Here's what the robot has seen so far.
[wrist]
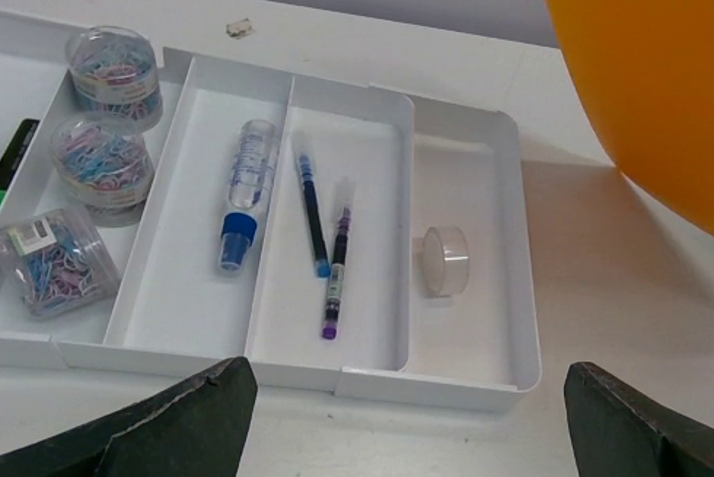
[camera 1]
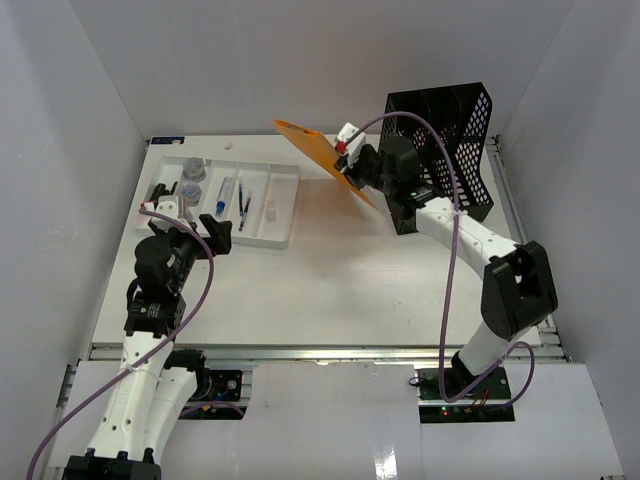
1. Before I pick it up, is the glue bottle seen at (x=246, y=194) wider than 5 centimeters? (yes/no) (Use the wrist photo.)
no
